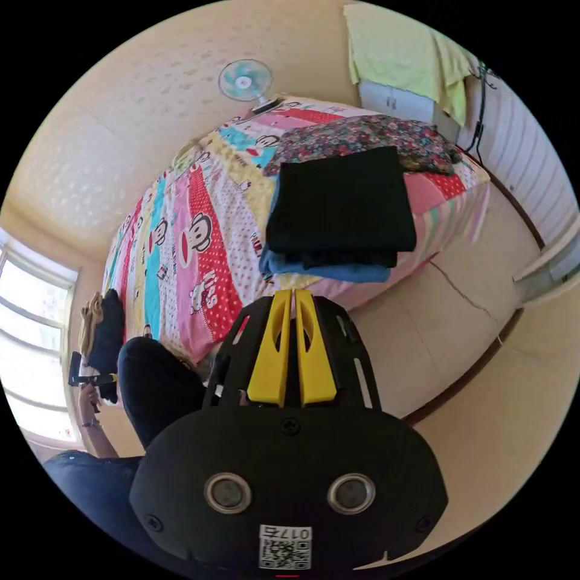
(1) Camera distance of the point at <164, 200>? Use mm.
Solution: Somewhere near 753 millimeters.
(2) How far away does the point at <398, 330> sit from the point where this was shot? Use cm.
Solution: Its depth is about 69.4 centimeters.
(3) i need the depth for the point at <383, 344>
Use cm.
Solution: Looks like 70.5 centimeters.
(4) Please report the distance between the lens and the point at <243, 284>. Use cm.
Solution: 35.0 centimeters.
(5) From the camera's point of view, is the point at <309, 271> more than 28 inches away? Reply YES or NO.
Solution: NO.
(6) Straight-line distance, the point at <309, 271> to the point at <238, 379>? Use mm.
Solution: Around 250 millimeters, point to point.
